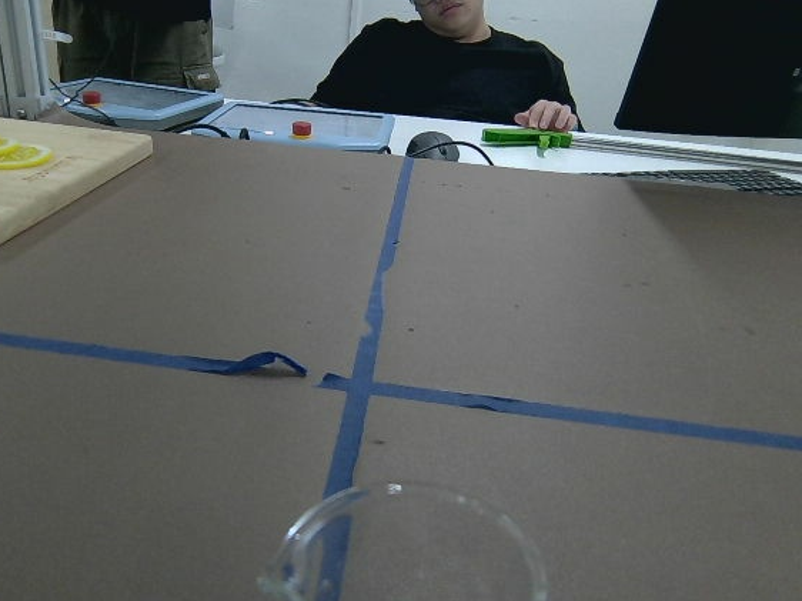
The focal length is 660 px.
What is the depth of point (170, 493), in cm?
23.8
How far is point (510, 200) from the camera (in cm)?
56.0
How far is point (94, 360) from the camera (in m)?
0.309
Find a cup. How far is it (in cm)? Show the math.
Pixel: (388, 560)
Endpoints: (273, 560), (540, 560)
Apparent span = 540 - 273 = 267 px
Actual span ~ 8.5 cm
Distance from the camera = focal length * actual span / apparent span = 660 * 8.5 / 267 = 21.0 cm
